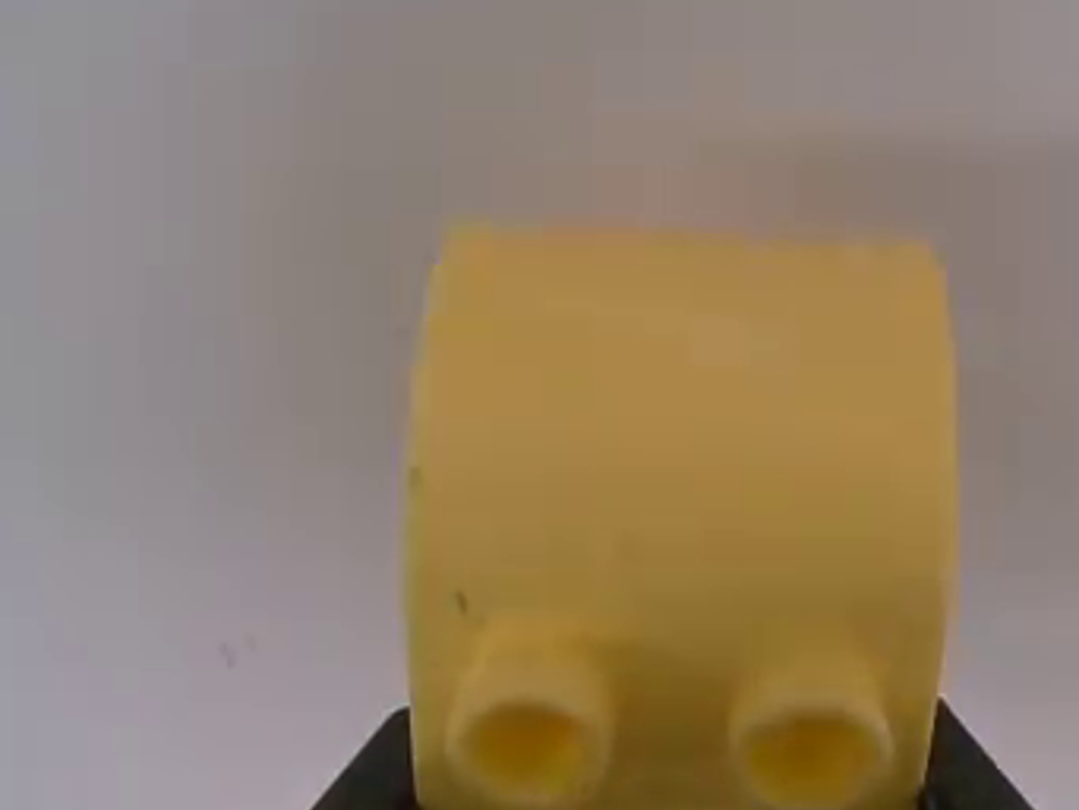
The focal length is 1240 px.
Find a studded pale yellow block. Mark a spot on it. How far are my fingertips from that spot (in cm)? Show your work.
Where the fingertips would meet: at (677, 773), depth ≈ 9.5 cm
Studded pale yellow block: at (683, 486), depth ≈ 7.3 cm
Forward = object depth - fingertip depth = 7.3 - 9.5 = -2.2 cm
Right of the fingertips ≈ 0.0 cm
Down from the fingertips ≈ -2.5 cm
Distance = sqrt(forward^2 + right^2 + down^2) = sqrt((-2.2)^2 + 0.0^2 + (-2.5)^2) = 3.3 cm
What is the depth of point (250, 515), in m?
0.12
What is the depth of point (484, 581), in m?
0.07
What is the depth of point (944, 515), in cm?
7.5
